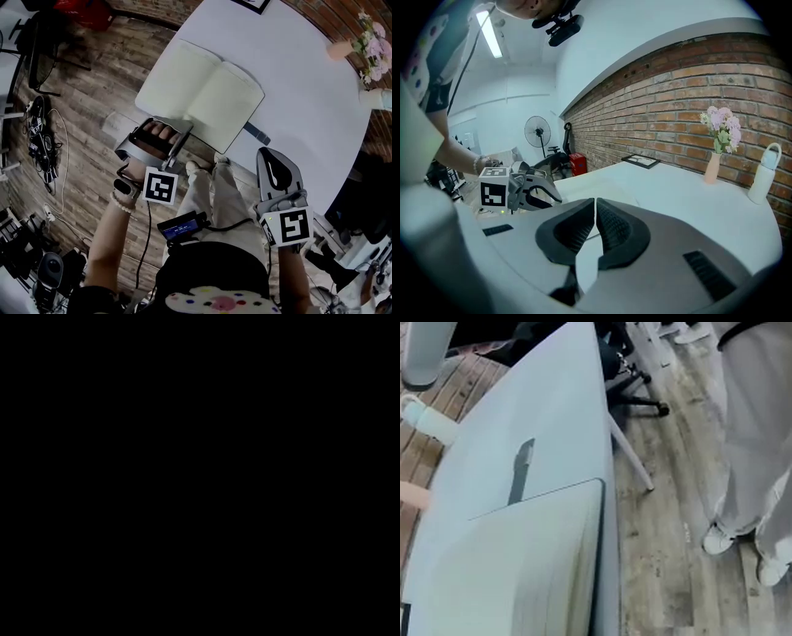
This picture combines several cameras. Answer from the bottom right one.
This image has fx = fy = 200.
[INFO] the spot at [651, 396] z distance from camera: 1.370 m.
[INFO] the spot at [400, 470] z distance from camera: 0.482 m.
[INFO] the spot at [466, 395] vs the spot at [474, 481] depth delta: 0.487 m.
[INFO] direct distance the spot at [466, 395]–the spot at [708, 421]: 1.171 m.
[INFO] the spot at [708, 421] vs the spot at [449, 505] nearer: The spot at [449, 505].
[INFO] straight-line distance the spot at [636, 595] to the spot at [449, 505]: 0.769 m.
